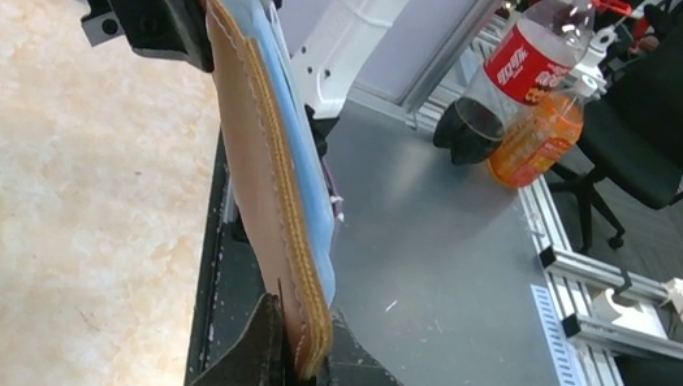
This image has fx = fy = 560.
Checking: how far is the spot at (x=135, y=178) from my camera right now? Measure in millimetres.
616 millimetres, roughly.
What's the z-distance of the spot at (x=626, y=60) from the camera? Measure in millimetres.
The spot at (x=626, y=60) sits about 3166 millimetres away.
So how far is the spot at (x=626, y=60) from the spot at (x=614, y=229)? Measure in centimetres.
My estimate is 94.6 centimetres.
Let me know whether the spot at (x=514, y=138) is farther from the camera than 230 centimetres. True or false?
False.
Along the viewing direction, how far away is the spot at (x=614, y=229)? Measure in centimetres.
Close to 288.3 centimetres.
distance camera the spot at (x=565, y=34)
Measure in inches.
Depth: 32.5 inches.
